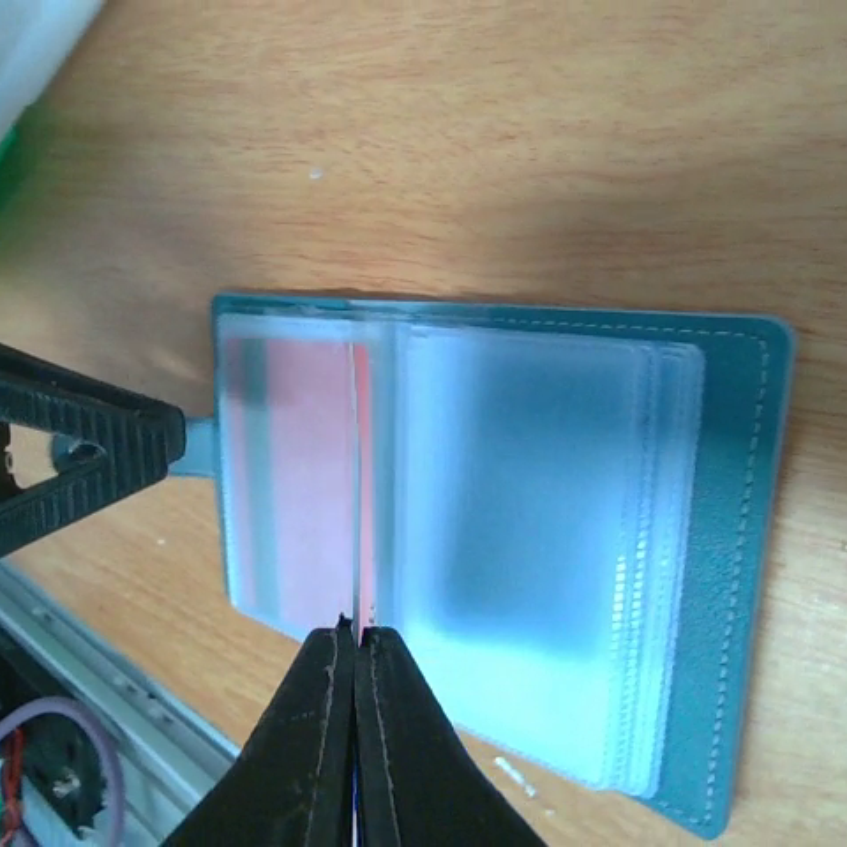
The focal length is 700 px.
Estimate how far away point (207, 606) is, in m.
0.255
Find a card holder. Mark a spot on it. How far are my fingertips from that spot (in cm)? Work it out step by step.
Where the fingertips would meet: pixel (354, 664), depth ≈ 9.5 cm
Card holder: pixel (502, 484), depth ≈ 15.2 cm
Forward = object depth − fingertip depth = 15.2 − 9.5 = 5.7 cm
Right of the fingertips ≈ 3.3 cm
Down from the fingertips ≈ -1.9 cm
Distance = √(forward² + right² + down²) = √(5.7² + 3.3² + (-1.9)²) = 6.9 cm
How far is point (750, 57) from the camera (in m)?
0.117
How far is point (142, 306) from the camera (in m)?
0.250
